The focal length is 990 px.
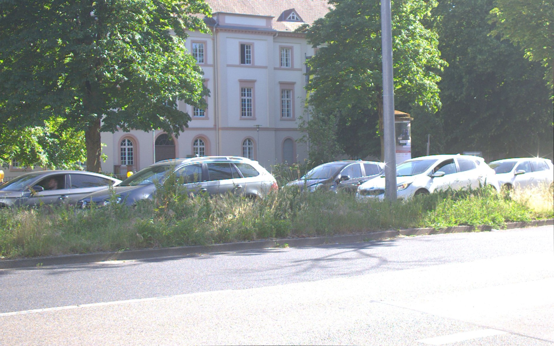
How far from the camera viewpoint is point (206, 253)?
1560 centimetres

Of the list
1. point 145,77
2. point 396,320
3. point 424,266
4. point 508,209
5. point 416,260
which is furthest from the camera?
point 145,77

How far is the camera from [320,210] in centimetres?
1799

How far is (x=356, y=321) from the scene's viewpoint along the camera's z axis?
31.2 feet

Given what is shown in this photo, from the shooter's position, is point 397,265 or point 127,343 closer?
point 127,343

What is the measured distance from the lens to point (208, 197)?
690 inches

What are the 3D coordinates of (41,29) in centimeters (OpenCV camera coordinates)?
(-866, -516, 3668)

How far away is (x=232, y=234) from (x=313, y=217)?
199cm

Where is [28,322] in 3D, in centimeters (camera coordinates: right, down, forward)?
(-231, 142, 925)

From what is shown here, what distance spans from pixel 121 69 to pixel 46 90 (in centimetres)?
282

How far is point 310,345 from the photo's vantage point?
824cm

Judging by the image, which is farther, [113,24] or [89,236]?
[113,24]

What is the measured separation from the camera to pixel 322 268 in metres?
13.9

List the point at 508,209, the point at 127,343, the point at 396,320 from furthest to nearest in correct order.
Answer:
the point at 508,209 → the point at 396,320 → the point at 127,343

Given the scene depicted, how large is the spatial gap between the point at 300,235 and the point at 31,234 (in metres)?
4.94

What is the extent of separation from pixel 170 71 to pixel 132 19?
7.37 ft

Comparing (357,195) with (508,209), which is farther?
(508,209)

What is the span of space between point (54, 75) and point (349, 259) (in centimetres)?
2278

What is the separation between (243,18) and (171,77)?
148 feet

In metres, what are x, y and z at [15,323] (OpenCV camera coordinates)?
(-2.42, 1.43, 9.24)

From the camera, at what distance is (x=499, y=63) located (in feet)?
181

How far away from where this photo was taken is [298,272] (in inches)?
532

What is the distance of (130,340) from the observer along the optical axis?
333 inches
